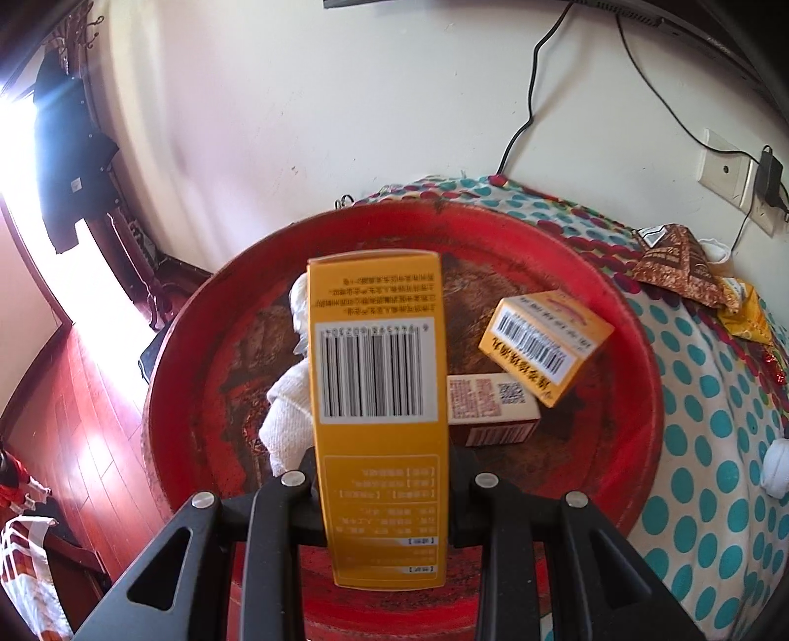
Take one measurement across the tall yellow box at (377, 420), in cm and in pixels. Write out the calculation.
True size ≈ 3.2 cm
Opposite edges: (314, 423), (446, 417)
Size in pixels = √((446 − 314)² + (423 − 417)²) = 132 px
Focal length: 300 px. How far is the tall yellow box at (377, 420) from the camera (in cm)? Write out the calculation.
Distance from the camera = focal length × true size ÷ size in pixels = 300 × 3.2 ÷ 132 = 7.3 cm
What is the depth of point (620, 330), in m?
0.157
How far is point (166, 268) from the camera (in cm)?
151.5
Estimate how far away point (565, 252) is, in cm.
20.3
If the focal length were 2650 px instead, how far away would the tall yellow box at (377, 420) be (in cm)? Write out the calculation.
Distance from the camera = focal length × true size ÷ size in pixels = 2650 × 3.2 ÷ 132 = 64.2 cm
